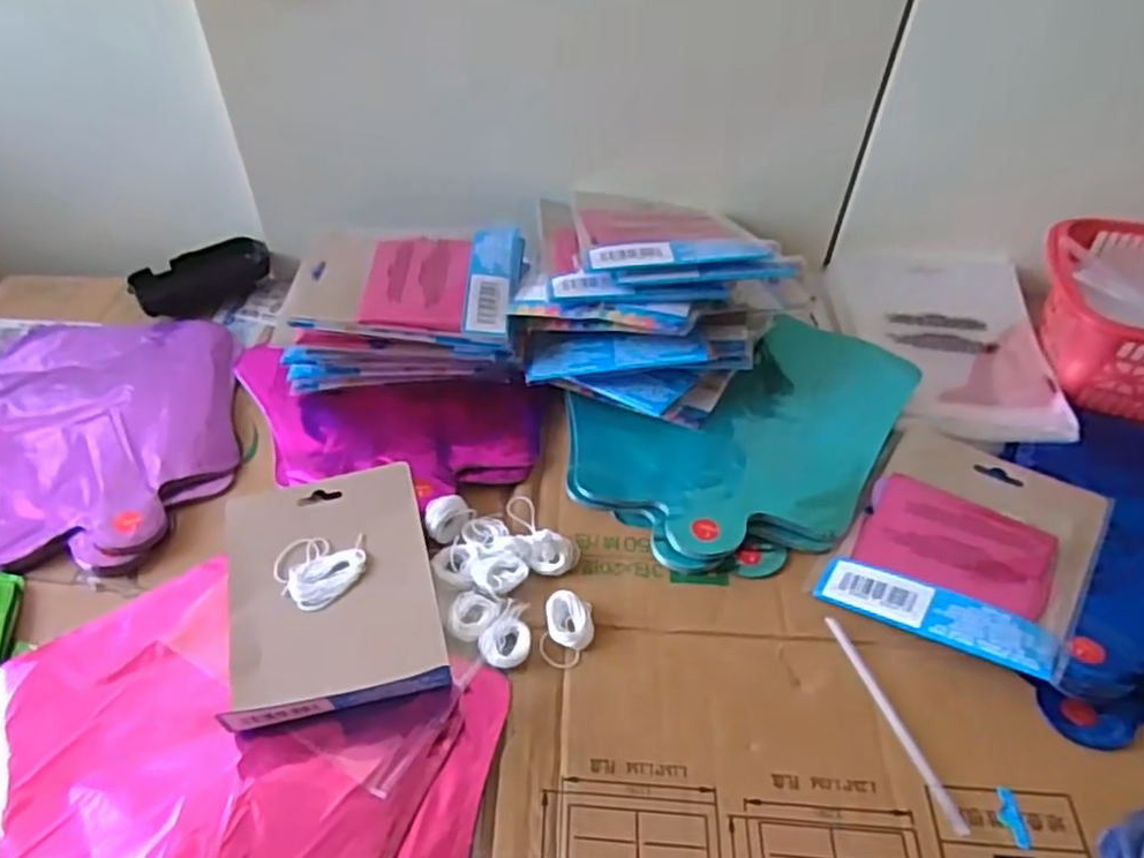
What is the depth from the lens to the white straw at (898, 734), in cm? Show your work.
Edge pixels: (831, 617), (966, 837)
Real size parallel to the image plane ~ 12.7 cm
Apparent size = sqrt((966 - 831)**2 + (837 - 617)**2) = 258 px
Focal length ~ 790 px
Depth = focal length * real size / apparent size = 790 * 12.7 / 258 = 38.9 cm
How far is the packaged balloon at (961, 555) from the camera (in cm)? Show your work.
Edge pixels: (824, 566), (1068, 656)
Real size parallel to the image plane ~ 14.4 cm
Apparent size = sqrt((1068 - 824)**2 + (656 - 566)**2) = 260 px
Depth = focal length * real size / apparent size = 790 * 14.4 / 260 = 43.8 cm
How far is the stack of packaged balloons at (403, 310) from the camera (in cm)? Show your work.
Edge pixels: (281, 311), (513, 297)
Real size parallel to the image plane ~ 16.3 cm
Apparent size = sqrt((513 - 281)**2 + (311 - 297)**2) = 232 px
Depth = focal length * real size / apparent size = 790 * 16.3 / 232 = 55.5 cm
